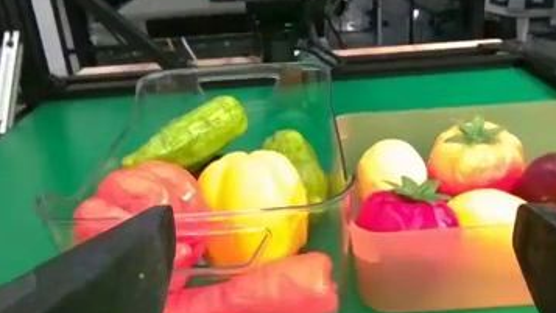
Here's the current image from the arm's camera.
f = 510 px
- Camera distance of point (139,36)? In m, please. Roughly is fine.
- Roughly 0.73 m
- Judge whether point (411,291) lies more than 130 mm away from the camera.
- Yep
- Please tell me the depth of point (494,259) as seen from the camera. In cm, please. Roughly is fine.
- Roughly 29 cm
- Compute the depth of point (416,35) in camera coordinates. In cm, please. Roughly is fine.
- Roughly 321 cm
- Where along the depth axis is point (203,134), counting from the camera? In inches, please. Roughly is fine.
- Roughly 16 in
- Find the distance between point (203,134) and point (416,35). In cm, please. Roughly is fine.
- Roughly 306 cm
